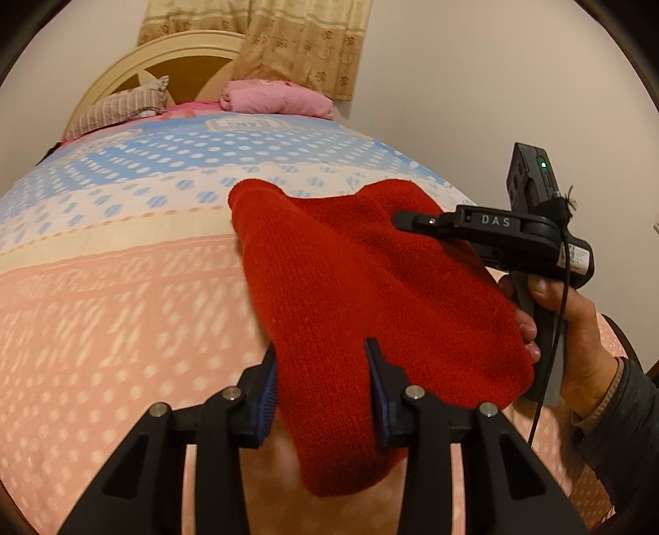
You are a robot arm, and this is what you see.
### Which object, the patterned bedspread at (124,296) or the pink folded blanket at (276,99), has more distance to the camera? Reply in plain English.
As for the patterned bedspread at (124,296) and the pink folded blanket at (276,99), the farther away is the pink folded blanket.

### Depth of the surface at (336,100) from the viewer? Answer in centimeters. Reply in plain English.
Along the camera's viewing axis, the surface at (336,100) is 149.7 cm out.

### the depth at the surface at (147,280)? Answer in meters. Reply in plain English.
In camera coordinates, the surface at (147,280) has a depth of 0.195 m.

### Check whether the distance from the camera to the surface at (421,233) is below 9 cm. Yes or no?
No

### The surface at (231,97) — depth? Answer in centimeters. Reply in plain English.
The depth of the surface at (231,97) is 89.7 cm.

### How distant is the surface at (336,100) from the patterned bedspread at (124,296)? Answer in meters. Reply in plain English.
The vector from the patterned bedspread at (124,296) to the surface at (336,100) has a length of 1.901 m.

